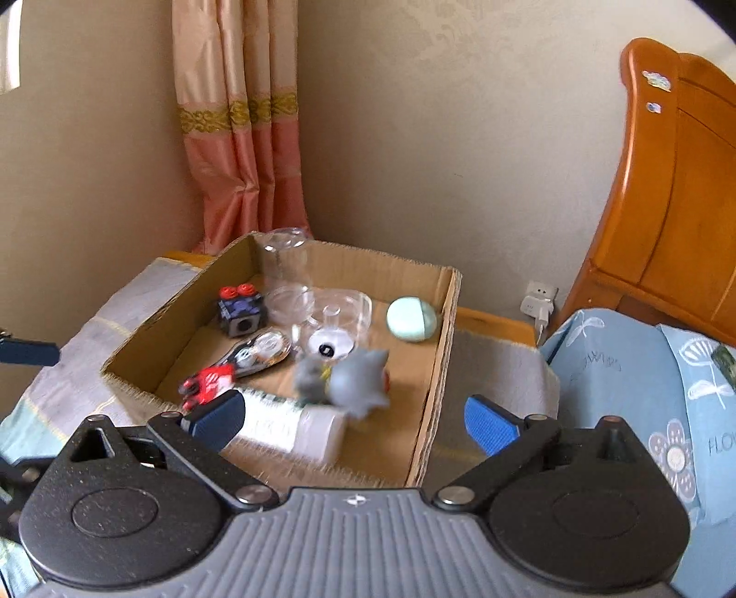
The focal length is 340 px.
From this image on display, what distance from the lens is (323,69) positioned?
0.71m

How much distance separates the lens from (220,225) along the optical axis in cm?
67.9

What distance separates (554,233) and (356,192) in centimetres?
53.6

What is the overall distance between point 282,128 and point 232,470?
0.72 metres

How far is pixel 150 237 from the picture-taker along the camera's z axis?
0.64 meters

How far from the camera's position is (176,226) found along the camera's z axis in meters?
0.70

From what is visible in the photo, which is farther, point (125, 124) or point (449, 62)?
point (449, 62)

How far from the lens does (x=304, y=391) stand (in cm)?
24.9

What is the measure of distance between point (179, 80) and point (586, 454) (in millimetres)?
763

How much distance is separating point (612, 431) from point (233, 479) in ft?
0.32

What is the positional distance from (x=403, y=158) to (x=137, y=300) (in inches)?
26.86

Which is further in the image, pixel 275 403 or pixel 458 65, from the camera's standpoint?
pixel 458 65

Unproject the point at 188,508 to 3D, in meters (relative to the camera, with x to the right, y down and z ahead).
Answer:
(-0.030, 0.034, 0.049)

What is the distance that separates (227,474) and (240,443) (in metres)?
0.14

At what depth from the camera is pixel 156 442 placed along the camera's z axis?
74 millimetres

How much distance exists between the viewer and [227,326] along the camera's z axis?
32.4 cm

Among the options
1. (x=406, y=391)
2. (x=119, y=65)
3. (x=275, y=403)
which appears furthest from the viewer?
(x=119, y=65)

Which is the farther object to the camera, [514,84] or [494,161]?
[494,161]

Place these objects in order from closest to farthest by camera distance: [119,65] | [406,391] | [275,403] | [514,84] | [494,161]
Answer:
[275,403] < [406,391] < [119,65] < [514,84] < [494,161]

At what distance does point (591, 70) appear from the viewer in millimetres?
465

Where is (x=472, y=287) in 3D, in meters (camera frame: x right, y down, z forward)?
(0.332, -0.079, 0.929)

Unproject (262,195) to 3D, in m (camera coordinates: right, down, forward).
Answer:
(-0.197, -0.255, 0.683)

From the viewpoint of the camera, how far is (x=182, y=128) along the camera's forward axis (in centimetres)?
56.9
